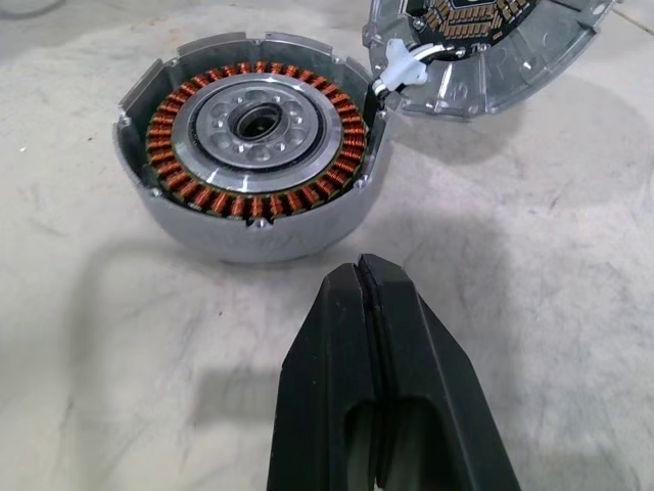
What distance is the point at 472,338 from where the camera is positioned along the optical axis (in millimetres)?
120

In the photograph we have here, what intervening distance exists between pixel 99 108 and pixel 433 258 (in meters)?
0.14

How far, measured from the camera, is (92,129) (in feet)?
0.51

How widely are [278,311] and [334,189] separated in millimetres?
40

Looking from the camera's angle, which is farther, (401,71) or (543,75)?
(401,71)

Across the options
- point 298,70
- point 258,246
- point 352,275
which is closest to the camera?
point 352,275

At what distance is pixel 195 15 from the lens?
7.88 inches

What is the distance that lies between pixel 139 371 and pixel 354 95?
0.374 feet

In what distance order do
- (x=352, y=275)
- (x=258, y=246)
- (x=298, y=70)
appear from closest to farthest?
(x=352, y=275) → (x=258, y=246) → (x=298, y=70)

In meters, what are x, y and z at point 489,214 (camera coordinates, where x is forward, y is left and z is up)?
(0.143, -0.060, 0.011)

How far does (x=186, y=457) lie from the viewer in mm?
100

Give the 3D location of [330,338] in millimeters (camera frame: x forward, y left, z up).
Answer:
(66, -2, -15)

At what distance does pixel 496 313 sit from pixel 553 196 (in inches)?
2.22

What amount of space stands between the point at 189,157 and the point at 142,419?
0.07m

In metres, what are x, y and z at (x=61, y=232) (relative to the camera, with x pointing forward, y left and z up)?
(0.130, 0.084, 0.005)

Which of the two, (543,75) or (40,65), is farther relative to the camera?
(40,65)

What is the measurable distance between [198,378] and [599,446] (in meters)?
0.11

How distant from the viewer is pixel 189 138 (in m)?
0.12

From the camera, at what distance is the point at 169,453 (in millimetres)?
100

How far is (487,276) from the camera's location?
0.428ft

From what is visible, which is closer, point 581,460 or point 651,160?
point 581,460

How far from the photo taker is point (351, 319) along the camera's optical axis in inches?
2.74

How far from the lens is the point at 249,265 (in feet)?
0.42
